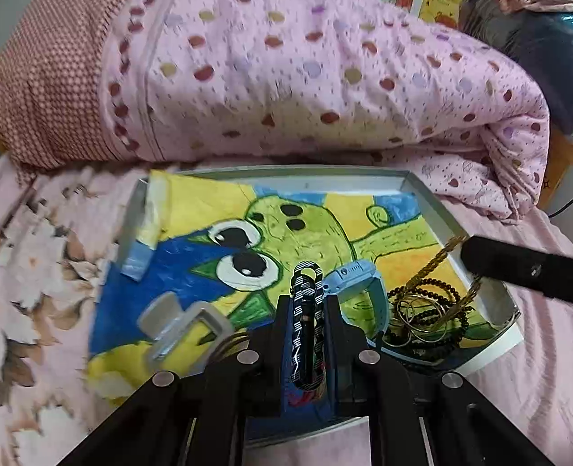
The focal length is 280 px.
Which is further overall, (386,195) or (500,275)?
(386,195)

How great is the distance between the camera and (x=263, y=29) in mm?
236

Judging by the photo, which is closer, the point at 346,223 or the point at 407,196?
the point at 346,223

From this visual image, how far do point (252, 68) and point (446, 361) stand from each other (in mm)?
316

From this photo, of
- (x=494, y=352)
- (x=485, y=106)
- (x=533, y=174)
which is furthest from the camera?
(x=533, y=174)

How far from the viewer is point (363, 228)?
0.303m

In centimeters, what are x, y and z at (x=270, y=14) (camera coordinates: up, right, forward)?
(24.5, -2.3, 23.8)

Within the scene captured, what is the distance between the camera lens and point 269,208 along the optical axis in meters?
0.303

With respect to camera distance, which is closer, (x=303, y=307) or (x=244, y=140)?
(x=303, y=307)

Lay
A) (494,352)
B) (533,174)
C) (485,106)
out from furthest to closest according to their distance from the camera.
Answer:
(533,174) > (485,106) > (494,352)

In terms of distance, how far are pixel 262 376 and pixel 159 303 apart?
0.106 meters

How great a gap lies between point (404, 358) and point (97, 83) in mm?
391

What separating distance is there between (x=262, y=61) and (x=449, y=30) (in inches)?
14.16

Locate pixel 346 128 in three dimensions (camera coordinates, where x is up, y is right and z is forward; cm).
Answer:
(11.7, 6.6, 28.7)

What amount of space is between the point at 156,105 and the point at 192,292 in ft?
0.632

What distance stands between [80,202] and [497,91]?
1.824 ft

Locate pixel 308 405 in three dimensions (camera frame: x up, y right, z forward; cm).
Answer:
(-11.6, 1.3, 15.8)

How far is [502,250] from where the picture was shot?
9.4 cm

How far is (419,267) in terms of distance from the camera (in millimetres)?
273

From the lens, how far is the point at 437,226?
1.038ft

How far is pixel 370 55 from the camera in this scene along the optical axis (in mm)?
245

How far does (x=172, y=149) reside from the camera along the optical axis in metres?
0.304

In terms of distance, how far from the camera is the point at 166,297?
0.521ft
